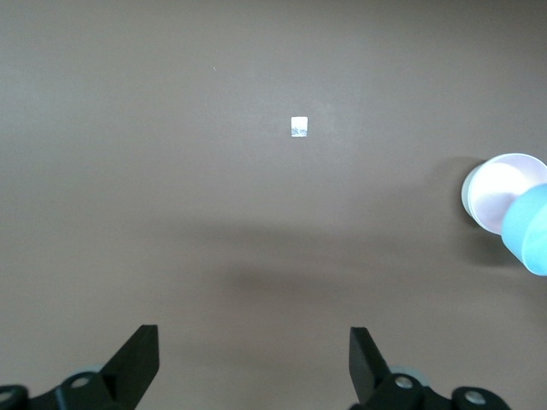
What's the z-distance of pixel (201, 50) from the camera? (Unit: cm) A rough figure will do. 52 cm
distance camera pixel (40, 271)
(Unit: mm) 580 mm
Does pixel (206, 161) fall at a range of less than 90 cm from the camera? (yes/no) yes
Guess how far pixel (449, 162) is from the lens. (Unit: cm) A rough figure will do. 52 cm
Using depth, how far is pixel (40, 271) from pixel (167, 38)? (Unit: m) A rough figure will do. 0.45 m
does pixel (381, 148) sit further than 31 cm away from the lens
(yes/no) yes
